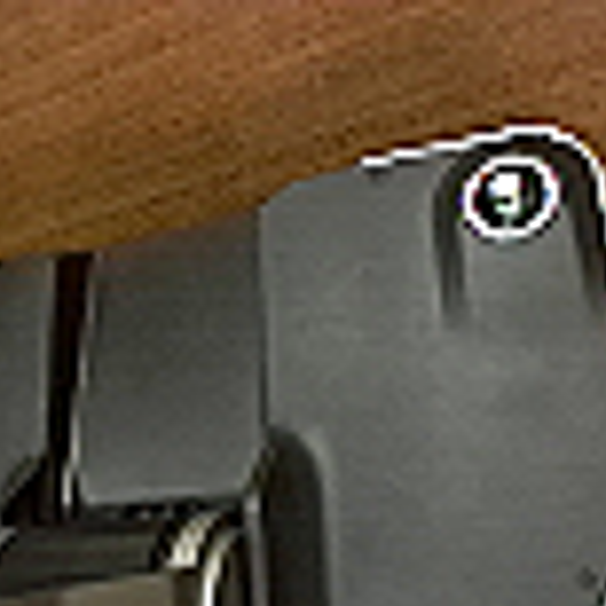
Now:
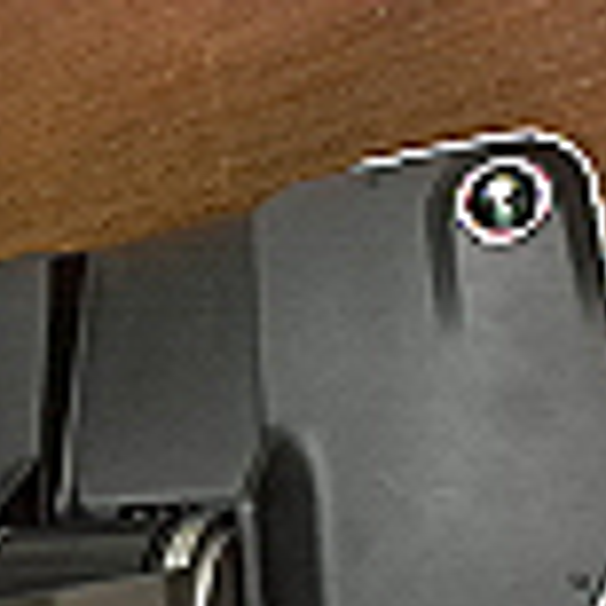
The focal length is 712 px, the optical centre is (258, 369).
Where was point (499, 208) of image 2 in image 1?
[506, 206]
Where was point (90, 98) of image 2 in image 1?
[95, 96]
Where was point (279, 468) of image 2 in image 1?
[286, 466]
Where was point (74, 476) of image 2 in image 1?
[81, 474]
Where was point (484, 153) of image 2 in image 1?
[490, 151]
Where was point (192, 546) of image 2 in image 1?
[200, 545]
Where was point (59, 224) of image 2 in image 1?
[64, 222]
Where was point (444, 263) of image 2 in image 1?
[452, 260]
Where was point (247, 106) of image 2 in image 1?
[253, 104]
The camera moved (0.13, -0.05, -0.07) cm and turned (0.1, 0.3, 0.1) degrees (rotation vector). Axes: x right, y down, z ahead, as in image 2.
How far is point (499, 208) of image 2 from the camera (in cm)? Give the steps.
Match in image 1: (506, 206)
Lens distortion: small
With the camera's turn undone = (506, 206) rotated by (-0.1, -0.3, -0.1) degrees = (501, 207)
Parallax in x = 501 - 499 = 2 px, too small to triangulate
Estimated depth ≈ 44.4 cm
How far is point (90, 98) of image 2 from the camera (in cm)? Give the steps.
Match in image 1: (95, 96)
Lens distortion: small
With the camera's turn undone = (95, 96) rotated by (-0.1, -0.3, -0.1) degrees = (91, 97)
Parallax in x = 91 - 90 = 1 px, too small to triangulate
Estimated depth ≈ 77.0 cm
